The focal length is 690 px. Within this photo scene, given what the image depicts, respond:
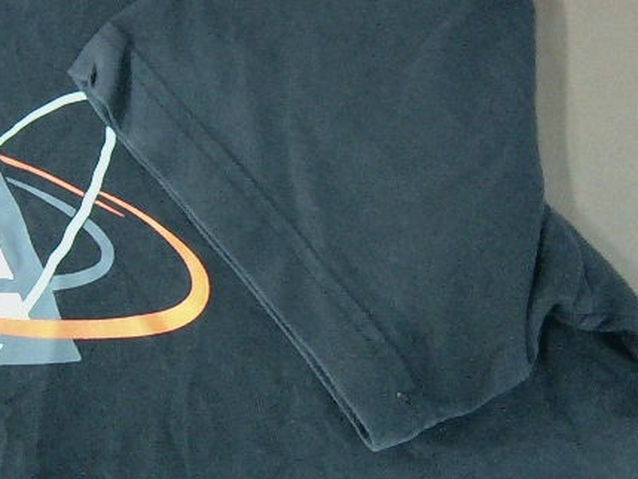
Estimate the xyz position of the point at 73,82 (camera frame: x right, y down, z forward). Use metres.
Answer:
(-0.105, -0.067, 0.293)

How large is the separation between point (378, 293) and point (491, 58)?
0.095 meters

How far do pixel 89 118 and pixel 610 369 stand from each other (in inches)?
9.04

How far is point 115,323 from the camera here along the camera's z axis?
284mm

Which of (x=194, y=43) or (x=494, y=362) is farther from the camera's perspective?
(x=194, y=43)

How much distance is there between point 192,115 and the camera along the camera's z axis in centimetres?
28.1

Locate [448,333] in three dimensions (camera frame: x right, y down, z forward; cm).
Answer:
(4.7, 3.5, 25.3)

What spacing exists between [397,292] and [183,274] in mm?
89

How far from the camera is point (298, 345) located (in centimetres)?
26.8

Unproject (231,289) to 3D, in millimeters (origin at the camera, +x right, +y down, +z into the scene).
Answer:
(-36, 20, 279)

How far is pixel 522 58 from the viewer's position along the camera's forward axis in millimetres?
257

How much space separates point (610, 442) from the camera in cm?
25.4

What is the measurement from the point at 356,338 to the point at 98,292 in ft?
0.366

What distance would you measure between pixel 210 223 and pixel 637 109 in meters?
0.167

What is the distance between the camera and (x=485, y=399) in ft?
0.822

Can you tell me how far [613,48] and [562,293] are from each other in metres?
0.097

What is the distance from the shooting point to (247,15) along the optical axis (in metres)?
0.280

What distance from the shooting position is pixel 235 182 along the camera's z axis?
0.277 metres

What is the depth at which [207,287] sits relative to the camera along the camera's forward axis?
0.919ft

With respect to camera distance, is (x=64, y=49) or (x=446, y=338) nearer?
(x=446, y=338)

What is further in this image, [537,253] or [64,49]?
[64,49]
